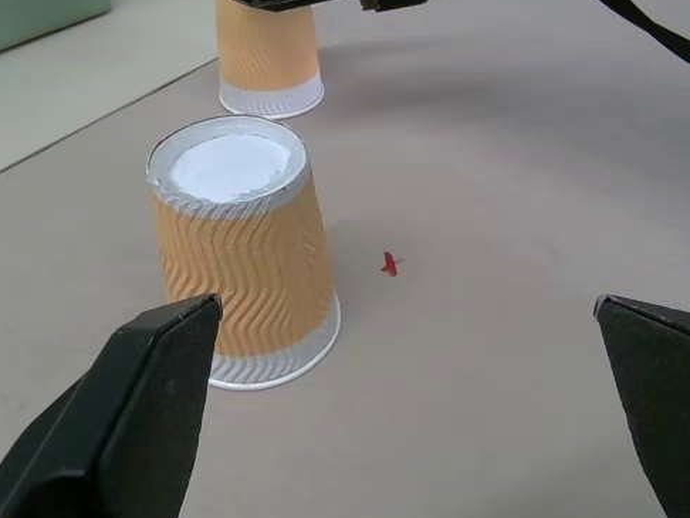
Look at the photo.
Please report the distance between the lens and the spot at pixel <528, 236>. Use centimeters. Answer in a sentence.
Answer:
The distance from the camera to the spot at pixel <528, 236> is 28.1cm.
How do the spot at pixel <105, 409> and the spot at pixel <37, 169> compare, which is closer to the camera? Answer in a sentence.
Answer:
Between the spot at pixel <37, 169> and the spot at pixel <105, 409>, the nearer to the camera turns out to be the spot at pixel <105, 409>.
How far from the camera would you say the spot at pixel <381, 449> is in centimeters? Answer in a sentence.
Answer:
The distance from the camera to the spot at pixel <381, 449> is 20.0cm.
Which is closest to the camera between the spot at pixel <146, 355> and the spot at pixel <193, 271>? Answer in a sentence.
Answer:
Looking at the spot at pixel <146, 355> and the spot at pixel <193, 271>, the camera sits closer to the spot at pixel <146, 355>.
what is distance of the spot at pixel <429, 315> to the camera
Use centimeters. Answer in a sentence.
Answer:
The z-distance from the camera to the spot at pixel <429, 315> is 24.5cm.
